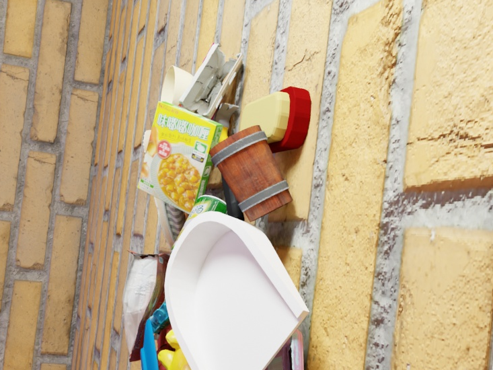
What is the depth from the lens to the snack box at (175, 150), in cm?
109.3
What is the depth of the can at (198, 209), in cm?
103.9
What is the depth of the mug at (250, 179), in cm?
85.7
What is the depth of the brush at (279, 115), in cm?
89.6
